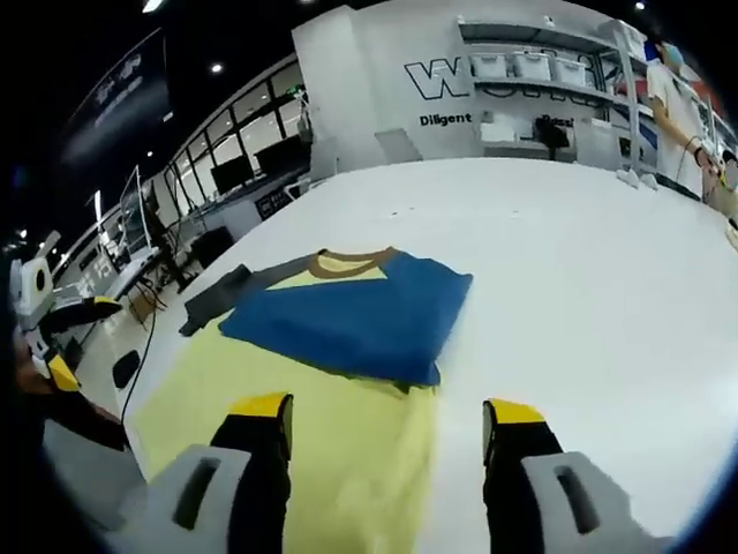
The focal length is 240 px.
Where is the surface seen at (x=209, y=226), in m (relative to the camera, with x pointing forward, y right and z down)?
(2.090, -1.886, -0.680)

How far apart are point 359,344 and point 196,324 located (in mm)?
307

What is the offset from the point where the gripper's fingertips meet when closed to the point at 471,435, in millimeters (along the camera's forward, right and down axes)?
(7, 48, 43)

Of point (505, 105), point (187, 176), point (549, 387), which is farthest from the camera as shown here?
point (187, 176)

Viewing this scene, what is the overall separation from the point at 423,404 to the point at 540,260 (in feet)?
0.74

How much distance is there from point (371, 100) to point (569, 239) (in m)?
2.49

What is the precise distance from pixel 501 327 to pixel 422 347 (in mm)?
79

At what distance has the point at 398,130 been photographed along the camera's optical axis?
5.686 feet

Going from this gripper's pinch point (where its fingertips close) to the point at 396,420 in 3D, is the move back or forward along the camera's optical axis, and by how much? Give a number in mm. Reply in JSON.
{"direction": "forward", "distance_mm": 28}

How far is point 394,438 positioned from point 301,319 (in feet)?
0.54

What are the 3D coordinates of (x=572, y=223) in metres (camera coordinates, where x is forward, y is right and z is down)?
(0.308, 0.320, -0.111)

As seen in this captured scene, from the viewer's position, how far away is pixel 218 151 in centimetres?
333.8

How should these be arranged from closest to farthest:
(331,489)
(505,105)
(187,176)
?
(331,489) < (505,105) < (187,176)

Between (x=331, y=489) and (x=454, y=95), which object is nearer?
(x=331, y=489)

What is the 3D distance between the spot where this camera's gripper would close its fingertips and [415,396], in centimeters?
4.9

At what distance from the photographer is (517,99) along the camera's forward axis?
1.56 m

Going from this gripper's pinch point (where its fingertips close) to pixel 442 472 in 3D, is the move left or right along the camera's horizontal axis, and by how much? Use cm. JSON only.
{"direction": "right", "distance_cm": 2.6}

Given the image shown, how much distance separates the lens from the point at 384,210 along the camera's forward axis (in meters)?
0.49

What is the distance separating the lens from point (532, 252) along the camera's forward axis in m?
0.27

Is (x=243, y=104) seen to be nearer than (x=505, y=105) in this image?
No

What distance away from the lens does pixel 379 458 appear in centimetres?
13.5

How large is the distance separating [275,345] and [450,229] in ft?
0.97

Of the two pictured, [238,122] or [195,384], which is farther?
[238,122]

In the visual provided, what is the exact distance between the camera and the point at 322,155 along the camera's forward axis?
190.3cm

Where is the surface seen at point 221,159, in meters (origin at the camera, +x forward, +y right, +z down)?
(3.434, -3.098, -2.494)

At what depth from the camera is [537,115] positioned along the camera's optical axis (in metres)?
1.58

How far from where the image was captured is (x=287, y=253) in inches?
17.03
